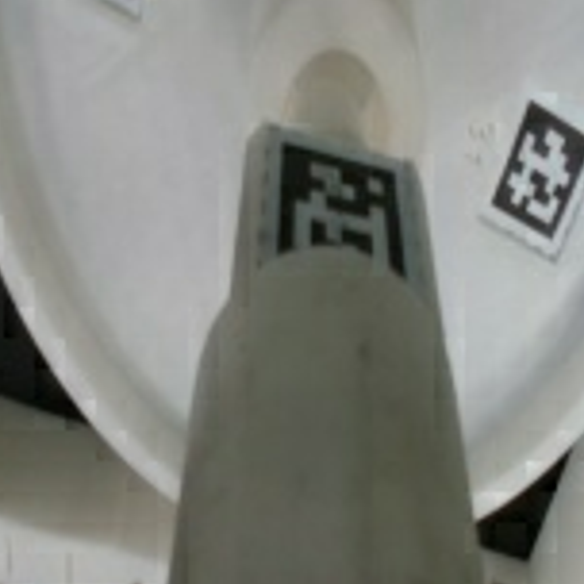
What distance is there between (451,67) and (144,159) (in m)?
0.089

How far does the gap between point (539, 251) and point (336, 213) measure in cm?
10.7

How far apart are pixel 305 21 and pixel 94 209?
0.083 m

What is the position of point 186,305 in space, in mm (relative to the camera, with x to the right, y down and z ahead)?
(-35, 2, 198)

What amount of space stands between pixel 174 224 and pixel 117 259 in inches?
0.81

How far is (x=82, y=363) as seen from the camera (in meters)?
0.194

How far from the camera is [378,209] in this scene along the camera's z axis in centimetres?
10.4

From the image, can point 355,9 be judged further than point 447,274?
No

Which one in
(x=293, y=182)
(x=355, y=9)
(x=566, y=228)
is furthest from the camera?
(x=566, y=228)

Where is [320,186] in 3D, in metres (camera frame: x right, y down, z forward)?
(0.005, -0.010, 0.104)

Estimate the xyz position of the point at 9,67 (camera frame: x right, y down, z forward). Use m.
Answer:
(-0.078, -0.035, 0.170)

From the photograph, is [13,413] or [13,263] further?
[13,413]

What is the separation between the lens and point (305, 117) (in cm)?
14.0

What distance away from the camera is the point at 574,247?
0.183 metres

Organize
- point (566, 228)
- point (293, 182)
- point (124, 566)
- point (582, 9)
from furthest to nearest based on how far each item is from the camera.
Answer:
point (124, 566) → point (566, 228) → point (582, 9) → point (293, 182)

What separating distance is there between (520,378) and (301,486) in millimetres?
147

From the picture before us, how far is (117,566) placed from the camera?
0.209 metres

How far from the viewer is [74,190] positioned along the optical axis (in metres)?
0.184

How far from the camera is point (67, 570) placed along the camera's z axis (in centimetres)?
20.9

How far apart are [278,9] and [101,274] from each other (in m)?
0.086

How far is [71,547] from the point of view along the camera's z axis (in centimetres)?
20.5

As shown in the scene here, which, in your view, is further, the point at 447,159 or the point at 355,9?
the point at 447,159

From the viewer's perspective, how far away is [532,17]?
0.527ft
